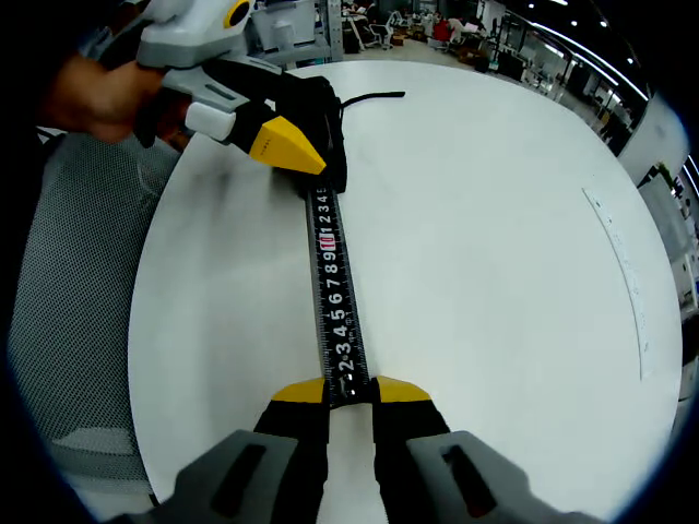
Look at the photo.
Figure out whether the point at (329, 289) or the point at (446, 249) is nearer the camera. -> point at (329, 289)
Is the point at (525, 406) more remote from the camera than the point at (204, 105)? Reply YES or NO. -> YES.
is the camera less than 46 centimeters away from the point at (486, 163)
Reply YES or NO. -> YES.
Judging from the image, how far is the point at (521, 298) from the point at (329, 289)? In centimetres, please. Digits only. -> 14.0
Depth reading at the point at (303, 249)? In centimetres, please. Digits only. -> 16.0
